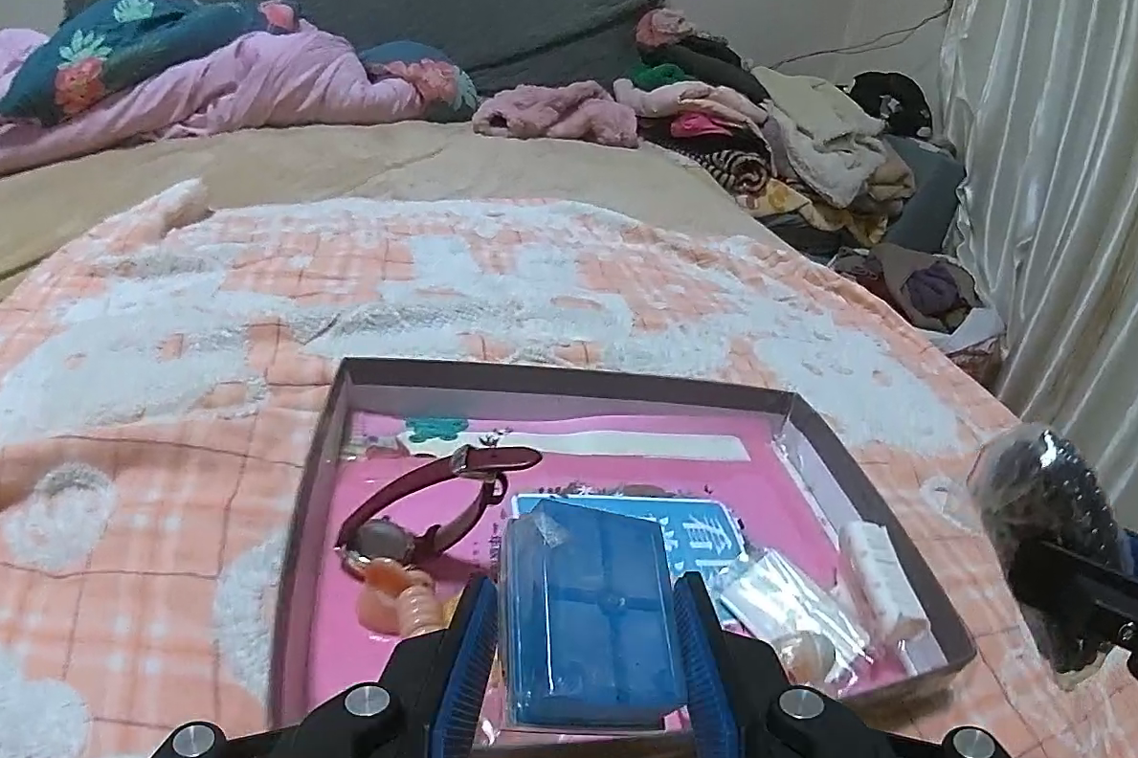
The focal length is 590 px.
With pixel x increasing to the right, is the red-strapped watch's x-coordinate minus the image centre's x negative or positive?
Negative
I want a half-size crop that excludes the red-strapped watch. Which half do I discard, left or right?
Left
